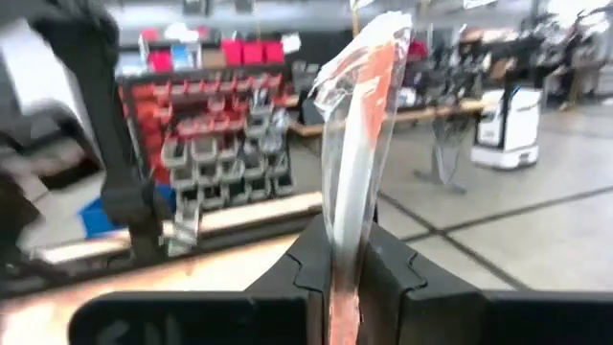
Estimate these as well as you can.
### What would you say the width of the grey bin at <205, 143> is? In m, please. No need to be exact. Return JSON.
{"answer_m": 0.2}

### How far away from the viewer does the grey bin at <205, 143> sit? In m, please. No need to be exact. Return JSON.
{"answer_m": 2.1}

